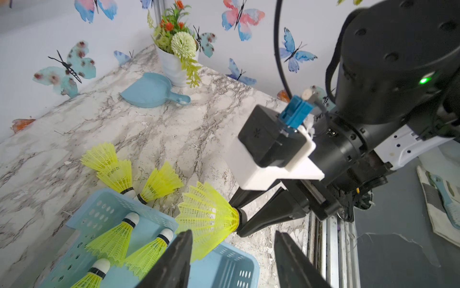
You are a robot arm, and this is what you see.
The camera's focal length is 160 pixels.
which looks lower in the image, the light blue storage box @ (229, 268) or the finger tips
In the image, the light blue storage box @ (229, 268) appears lower than the finger tips.

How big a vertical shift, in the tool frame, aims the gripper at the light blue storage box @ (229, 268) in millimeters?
Roughly 255 mm down.

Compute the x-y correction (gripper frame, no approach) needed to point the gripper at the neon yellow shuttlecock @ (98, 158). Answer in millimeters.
Shift 280 mm left and 85 mm down.

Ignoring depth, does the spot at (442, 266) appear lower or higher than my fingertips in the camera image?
The spot at (442, 266) is lower in the camera image.

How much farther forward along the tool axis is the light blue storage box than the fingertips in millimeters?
120 mm or so.

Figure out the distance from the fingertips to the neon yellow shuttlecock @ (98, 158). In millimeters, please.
The gap is 371 mm.

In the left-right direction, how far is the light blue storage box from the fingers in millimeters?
Best guess: 6 mm left.

